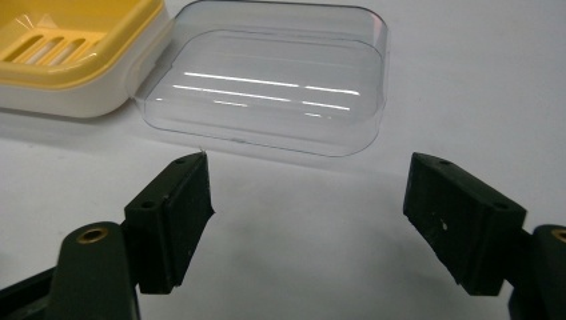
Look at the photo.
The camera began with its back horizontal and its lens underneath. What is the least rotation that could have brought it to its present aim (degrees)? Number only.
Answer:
35
